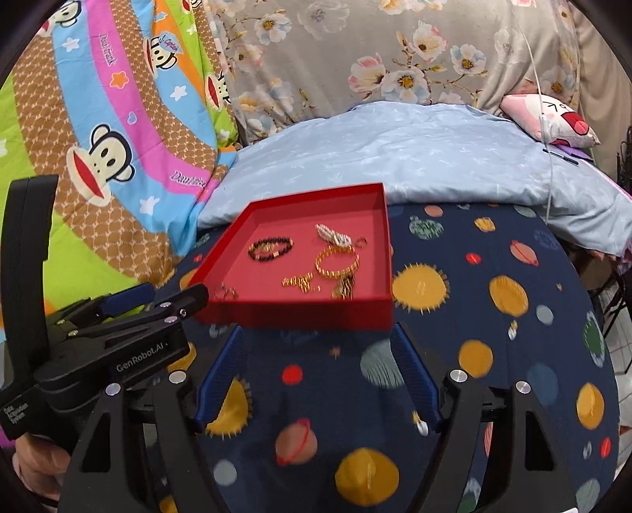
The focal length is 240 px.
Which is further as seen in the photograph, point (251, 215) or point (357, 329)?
point (251, 215)

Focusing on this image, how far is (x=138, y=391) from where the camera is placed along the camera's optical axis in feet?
0.215

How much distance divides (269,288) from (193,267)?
188mm

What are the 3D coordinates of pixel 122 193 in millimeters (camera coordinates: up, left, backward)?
(168, 454, -419)

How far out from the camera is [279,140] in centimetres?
89.9

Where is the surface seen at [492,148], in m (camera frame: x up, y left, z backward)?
(0.312, -0.467, -0.471)

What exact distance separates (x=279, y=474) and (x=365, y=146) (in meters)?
0.674

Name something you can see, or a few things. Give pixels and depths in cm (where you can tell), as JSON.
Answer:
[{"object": "red tray", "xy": [308, 314], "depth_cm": 22.3}, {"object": "black bead bracelet", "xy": [271, 249]}, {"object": "pearl string", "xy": [332, 235]}, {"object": "gold bangle", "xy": [337, 263]}, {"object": "gold chain", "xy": [300, 282]}]

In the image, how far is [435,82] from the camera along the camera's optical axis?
754 millimetres

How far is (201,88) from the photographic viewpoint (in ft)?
2.285

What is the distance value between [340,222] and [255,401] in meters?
0.291

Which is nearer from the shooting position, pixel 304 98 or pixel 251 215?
pixel 251 215

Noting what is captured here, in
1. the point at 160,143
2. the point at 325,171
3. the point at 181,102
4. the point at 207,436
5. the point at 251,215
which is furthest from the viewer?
the point at 181,102

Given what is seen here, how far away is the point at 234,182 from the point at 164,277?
30.5cm

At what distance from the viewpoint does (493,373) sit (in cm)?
15.6

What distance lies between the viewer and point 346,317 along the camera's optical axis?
0.709ft

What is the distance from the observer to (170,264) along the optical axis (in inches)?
16.89

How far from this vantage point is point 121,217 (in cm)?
39.8
